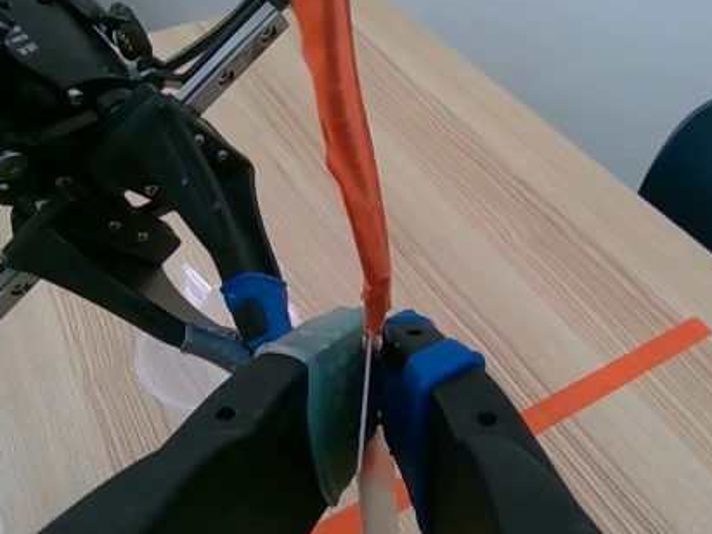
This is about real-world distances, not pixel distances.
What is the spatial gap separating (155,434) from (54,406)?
0.081 meters

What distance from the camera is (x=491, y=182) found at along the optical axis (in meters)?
0.620

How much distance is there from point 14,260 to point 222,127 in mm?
522

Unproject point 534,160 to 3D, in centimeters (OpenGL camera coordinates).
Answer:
(17.0, 10.1, -63.8)

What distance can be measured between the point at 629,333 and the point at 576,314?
42 mm

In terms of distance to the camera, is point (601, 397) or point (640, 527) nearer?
point (640, 527)

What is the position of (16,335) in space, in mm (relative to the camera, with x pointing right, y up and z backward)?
(-256, -53, -544)

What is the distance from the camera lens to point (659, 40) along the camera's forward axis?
38.86 inches

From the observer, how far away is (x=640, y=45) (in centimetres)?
100.8

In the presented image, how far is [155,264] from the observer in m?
0.254

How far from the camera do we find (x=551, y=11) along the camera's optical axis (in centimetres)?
104.0

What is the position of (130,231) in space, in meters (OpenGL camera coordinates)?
(-0.076, 0.012, -0.242)

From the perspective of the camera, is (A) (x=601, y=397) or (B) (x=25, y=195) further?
(A) (x=601, y=397)

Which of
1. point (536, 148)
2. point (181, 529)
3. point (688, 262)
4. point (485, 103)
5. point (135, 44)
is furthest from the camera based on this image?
point (485, 103)

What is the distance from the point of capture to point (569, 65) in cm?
107.9

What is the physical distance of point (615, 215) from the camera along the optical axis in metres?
0.574

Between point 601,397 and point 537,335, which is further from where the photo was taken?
point 537,335

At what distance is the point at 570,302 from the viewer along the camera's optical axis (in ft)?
1.678

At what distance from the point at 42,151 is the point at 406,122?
0.512m

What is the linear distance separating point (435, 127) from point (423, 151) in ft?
0.138

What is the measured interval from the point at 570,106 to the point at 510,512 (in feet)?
3.758

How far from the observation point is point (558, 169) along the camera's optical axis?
62.6 centimetres

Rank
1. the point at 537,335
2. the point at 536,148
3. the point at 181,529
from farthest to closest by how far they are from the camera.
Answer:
the point at 536,148
the point at 537,335
the point at 181,529
